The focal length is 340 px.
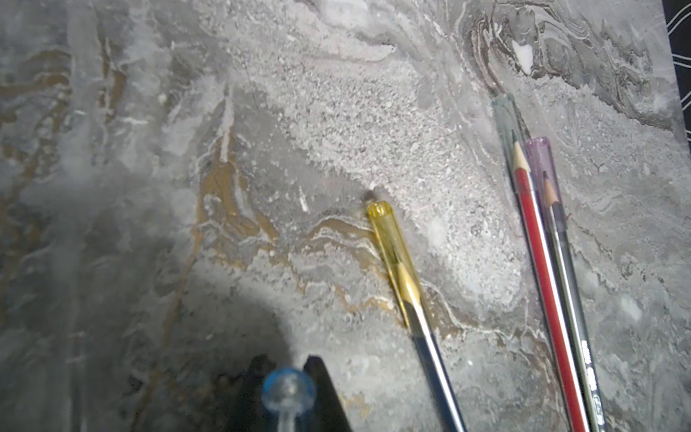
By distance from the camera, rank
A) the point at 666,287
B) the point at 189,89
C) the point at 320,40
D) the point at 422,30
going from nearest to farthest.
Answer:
1. the point at 189,89
2. the point at 320,40
3. the point at 422,30
4. the point at 666,287

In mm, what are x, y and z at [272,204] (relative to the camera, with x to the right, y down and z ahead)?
(-23, -3, 101)

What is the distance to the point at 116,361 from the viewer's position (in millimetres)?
73

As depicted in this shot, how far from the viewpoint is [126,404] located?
0.075 m

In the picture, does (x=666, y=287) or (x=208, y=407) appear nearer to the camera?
(x=208, y=407)

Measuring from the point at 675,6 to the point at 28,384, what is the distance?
1.991ft

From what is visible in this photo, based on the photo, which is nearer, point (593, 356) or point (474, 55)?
point (474, 55)

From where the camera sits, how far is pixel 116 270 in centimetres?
7.4

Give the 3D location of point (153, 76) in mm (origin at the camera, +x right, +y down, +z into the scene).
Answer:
(-51, -35, 80)

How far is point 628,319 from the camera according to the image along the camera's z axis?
25.4 cm

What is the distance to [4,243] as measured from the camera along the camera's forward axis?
61 millimetres

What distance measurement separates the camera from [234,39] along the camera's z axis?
9.5cm

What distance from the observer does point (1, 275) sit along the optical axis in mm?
60

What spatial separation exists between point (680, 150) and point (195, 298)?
442 millimetres

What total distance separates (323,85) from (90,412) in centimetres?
10.8

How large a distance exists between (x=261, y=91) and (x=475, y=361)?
13.4 centimetres

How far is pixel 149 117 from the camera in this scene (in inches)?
3.12

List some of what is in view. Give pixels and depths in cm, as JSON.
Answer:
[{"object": "purple cover", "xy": [540, 153], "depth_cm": 19.2}, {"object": "greenish cover", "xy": [507, 122], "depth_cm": 18.1}, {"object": "bluish protective cover", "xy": [287, 393], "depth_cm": 8.0}, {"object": "yellow cover", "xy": [389, 237], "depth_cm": 12.4}]
